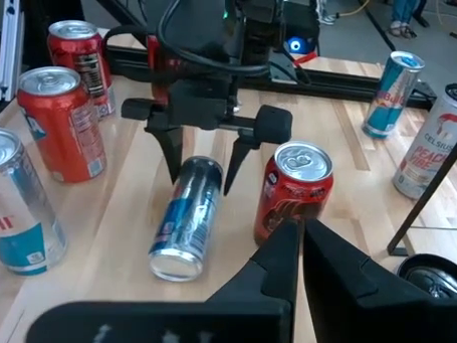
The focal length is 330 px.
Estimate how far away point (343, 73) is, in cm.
67.8
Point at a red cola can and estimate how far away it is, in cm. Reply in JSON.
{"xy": [76, 49], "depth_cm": 40.3}
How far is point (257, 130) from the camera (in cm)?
34.3
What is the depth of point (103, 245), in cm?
33.7
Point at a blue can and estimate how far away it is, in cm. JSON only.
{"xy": [404, 64], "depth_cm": 47.6}
